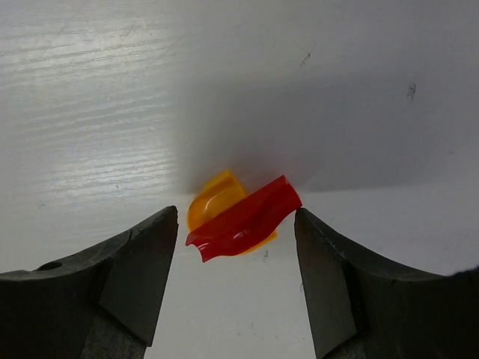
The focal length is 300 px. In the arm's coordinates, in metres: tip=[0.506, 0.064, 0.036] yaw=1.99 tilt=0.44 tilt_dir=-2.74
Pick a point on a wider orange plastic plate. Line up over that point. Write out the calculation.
Wider orange plastic plate: pixel (223, 191)
Going straight down, the gripper lands at: (234, 214)
Error right in the picture ~ -0.007 m
Error up in the picture ~ 0.006 m
Picture right, in the arm's axes = (cos(yaw), sin(yaw)) = (cos(1.99), sin(1.99)) = (-0.407, 0.913)
Picture up, in the arm's axes = (-sin(yaw), cos(yaw)) = (-0.913, -0.407)
Move = error right * picture right + error up * picture up = -0.007 * (-0.407, 0.913) + 0.006 * (-0.913, -0.407) = (-0.003, -0.009) m
Goal = tip + move = (0.506, 0.064) + (-0.003, -0.009) = (0.503, 0.055) m
Length of the move = sqrt((-0.003)**2 + (-0.009)**2) = 0.009 m
Lined up to begin with (within 0.02 m)? 0.009 < 0.02, so yes
